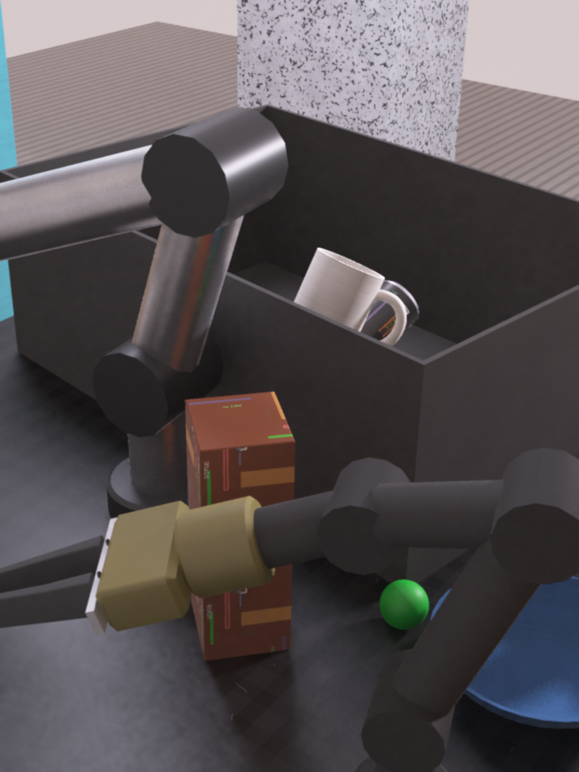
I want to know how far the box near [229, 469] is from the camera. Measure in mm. 835 mm
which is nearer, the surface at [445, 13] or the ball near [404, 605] the ball near [404, 605]
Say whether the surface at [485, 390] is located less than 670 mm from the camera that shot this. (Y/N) N
